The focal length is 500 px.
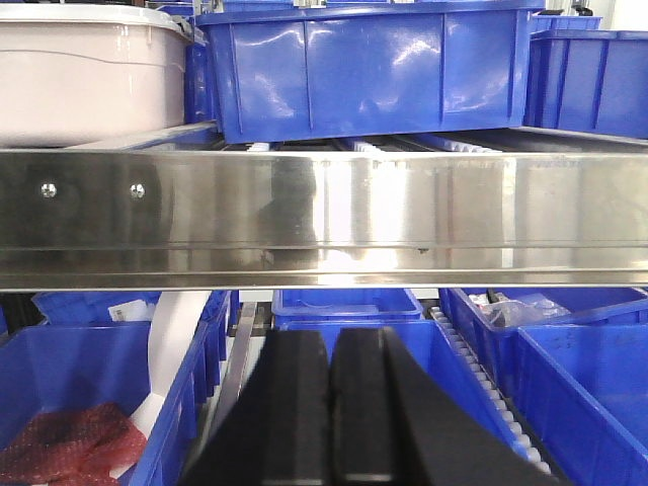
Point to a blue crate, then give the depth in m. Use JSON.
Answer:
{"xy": [365, 66], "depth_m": 0.677}

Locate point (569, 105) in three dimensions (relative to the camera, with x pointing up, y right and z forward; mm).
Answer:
(186, 383, 810)

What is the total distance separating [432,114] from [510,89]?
4.39 inches

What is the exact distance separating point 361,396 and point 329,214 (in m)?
0.259

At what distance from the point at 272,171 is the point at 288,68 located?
1.237 feet

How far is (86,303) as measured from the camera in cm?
90.9

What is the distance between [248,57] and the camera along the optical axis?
66.3 centimetres

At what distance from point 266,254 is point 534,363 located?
693mm

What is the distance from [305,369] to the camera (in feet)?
0.315

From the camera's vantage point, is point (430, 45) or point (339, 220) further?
point (430, 45)

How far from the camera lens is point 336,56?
2.200ft

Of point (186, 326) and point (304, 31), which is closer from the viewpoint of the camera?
point (304, 31)

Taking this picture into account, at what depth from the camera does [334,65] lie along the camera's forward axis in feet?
2.212

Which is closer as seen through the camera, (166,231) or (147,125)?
(166,231)

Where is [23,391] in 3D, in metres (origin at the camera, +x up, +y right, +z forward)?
(-0.295, -0.531, 0.884)

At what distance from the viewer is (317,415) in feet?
0.271

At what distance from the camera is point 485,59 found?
2.256ft

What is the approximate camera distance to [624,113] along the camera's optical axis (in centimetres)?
79.4
